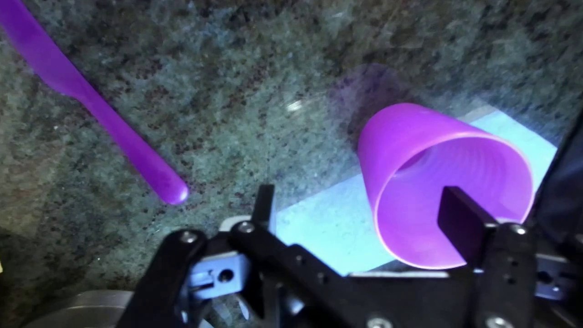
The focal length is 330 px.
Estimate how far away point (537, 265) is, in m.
0.092
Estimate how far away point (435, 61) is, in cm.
21.1
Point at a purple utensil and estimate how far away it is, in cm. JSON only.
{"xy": [114, 125], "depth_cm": 21.7}
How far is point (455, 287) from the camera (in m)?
0.091
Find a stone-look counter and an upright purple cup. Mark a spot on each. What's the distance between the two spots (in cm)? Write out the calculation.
Stone-look counter: at (254, 91), depth ≈ 21.4 cm
Upright purple cup: at (396, 146), depth ≈ 16.4 cm
Offset across the image ≈ 8.4 cm
Depth offset = 21.4 - 16.4 = 5.0 cm
Distance = √(offset across the image² + depth offset²) = √(8.4² + 5.0²) = 9.8 cm
